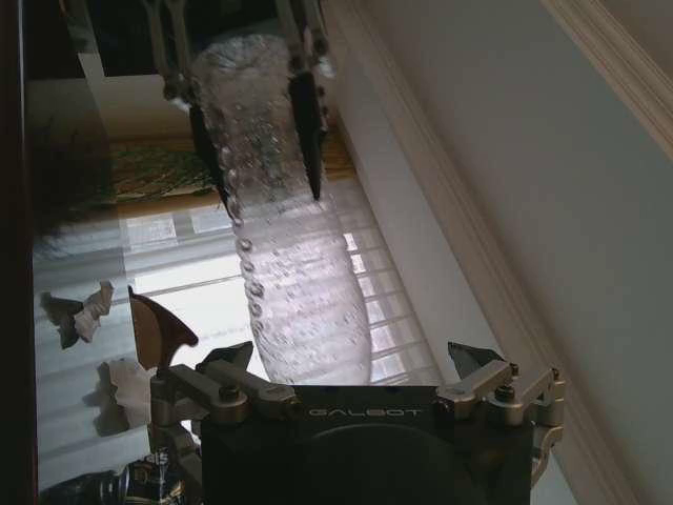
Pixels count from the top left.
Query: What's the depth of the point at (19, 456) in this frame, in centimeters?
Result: 25.8 cm.
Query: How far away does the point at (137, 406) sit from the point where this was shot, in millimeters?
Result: 522 mm.
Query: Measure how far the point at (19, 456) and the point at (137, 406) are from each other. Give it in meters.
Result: 0.278 m.
